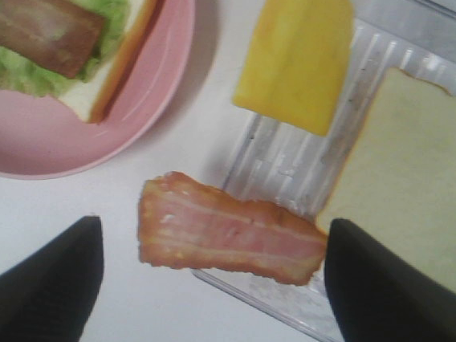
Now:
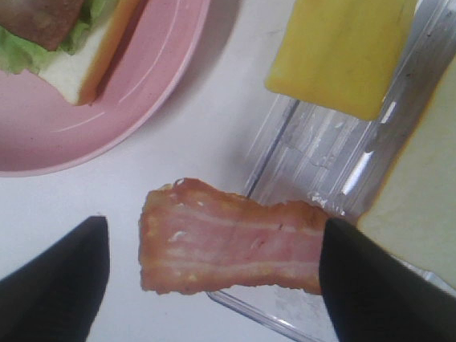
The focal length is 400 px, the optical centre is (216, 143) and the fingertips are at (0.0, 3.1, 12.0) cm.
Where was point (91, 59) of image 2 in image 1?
[100, 86]
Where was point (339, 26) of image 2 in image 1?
[284, 59]
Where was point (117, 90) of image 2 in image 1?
[120, 112]
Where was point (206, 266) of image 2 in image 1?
[191, 246]
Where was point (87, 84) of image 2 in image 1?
[96, 106]
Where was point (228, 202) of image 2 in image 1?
[207, 193]
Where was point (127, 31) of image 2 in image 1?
[128, 66]
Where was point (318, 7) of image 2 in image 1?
[267, 44]
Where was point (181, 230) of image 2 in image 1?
[171, 214]
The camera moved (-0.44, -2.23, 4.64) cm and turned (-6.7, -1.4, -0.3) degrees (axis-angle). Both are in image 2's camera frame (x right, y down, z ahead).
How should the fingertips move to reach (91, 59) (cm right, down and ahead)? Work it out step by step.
Match in image 1: (100, 86)
Lens distortion: small
Corrected for the turn = (100, 86) rotated by (6.7, 1.4, 0.3) degrees = (108, 37)
Disparity in y = 37 − 59 = -22 px
Pixels from centre = 37 − 143 = -106 px
Depth = (focal length × move down − pixels from centre × move ahead) ÷ disparity = (400 × (-2.23) − (-106) × 4.64) ÷ (-22) = (-892 − (-491.84)) ÷ (-22) = -400.16 ÷ (-22) = 18.2 cm
Right of the camera = (x − centre x) × depth ÷ focal length = (91 − 216) × 18.2 ÷ 400 = -5.7 cm
Down from the camera = (y − centre y) × depth ÷ focal length = (59 − 143) × 18.2 ÷ 400 = -3.8 cm
Offset = (right, down, depth) − fingertips = (-5.7, -3.8, 18.2) − (0.0, 3.1, 12.0) = (-5.7, -6.9, 6.2) cm
Would closing now pinch that exact spot? no
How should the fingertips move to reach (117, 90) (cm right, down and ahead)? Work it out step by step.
Match in image 1: (120, 112)
Lens distortion: small
Corrected for the turn = (120, 112) rotated by (6.7, 1.4, 0.3) degrees = (129, 64)
Disparity in y = 64 − 90 = -26 px
Pixels from centre = 64 − 143 = -79 px
Depth = (focal length × move down − pixels from centre × move ahead) ÷ disparity = (400 × (-2.23) − (-79) × 4.64) ÷ (-26) = (-892 − (-366.56)) ÷ (-26) = -525.44 ÷ (-26) = 20.2 cm
Right of the camera = (x − centre x) × depth ÷ focal length = (117 − 216) × 20.2 ÷ 400 = -5.0 cm
Down from the camera = (y − centre y) × depth ÷ focal length = (90 − 143) × 20.2 ÷ 400 = -2.7 cm
Offset = (right, down, depth) − fingertips = (-5.0, -2.7, 20.2) − (0.0, 3.1, 12.0) = (-5.0, -5.8, 8.2) cm
Would closing now pinch that exact spot? no
